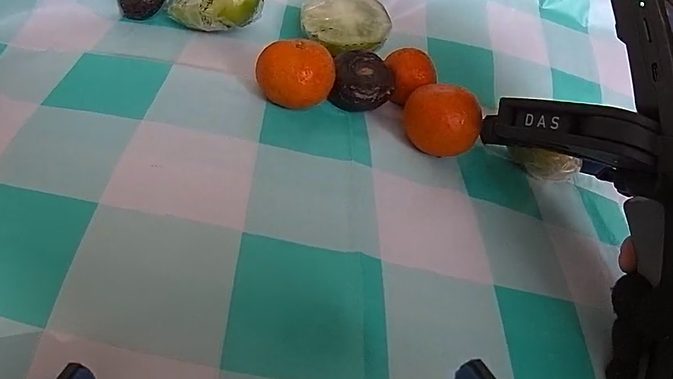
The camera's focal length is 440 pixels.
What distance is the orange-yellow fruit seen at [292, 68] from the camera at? 206 mm
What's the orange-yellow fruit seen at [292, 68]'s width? 41 mm
